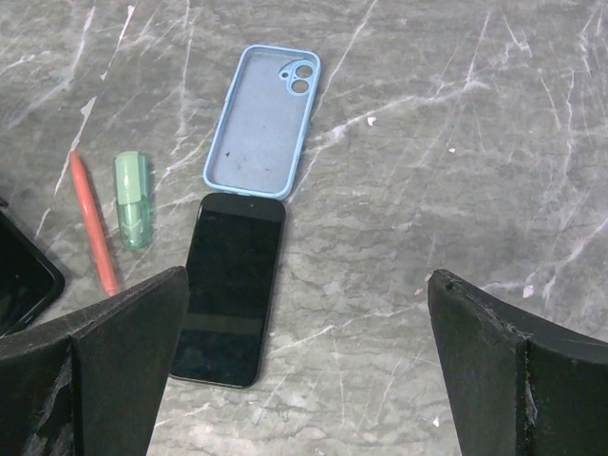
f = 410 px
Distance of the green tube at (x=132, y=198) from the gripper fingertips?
245 mm.
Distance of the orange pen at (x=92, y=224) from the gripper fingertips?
259 mm.
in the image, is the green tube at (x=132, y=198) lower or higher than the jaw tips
Higher.
